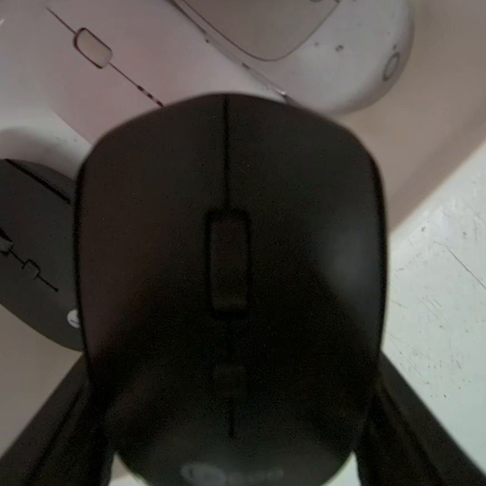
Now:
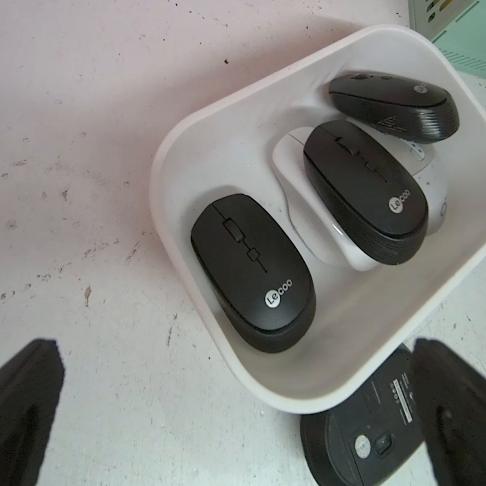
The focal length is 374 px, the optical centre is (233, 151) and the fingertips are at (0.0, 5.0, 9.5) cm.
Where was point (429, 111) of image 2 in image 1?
out of view
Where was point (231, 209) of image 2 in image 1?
out of view
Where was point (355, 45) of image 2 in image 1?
out of view
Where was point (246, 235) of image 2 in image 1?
[13, 239]
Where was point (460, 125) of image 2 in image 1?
out of view
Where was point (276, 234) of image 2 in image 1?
[55, 221]
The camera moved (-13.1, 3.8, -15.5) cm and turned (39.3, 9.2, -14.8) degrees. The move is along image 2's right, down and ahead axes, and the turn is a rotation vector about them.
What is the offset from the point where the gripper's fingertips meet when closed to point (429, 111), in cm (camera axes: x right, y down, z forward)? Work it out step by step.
Same point in image 1: out of view, so can't triangulate
Depth ≈ 26.2 cm
Right of the camera ≈ 13.8 cm
Down from the camera ≈ -2.6 cm
Offset = (right, down, depth) - fingertips = (13.8, -2.6, 26.2) - (0.0, 5.0, 9.5) = (13.8, -7.6, 16.7) cm
Between the fingers? no
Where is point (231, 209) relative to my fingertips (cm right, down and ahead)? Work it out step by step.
Same point in image 1: out of view, so can't triangulate
Depth ≈ 25.2 cm
Right of the camera ≈ -0.1 cm
Down from the camera ≈ 3.7 cm
Offset = (right, down, depth) - fingertips = (-0.1, 3.7, 25.2) - (0.0, 5.0, 9.5) = (-0.1, -1.3, 15.7) cm
Between the fingers? no
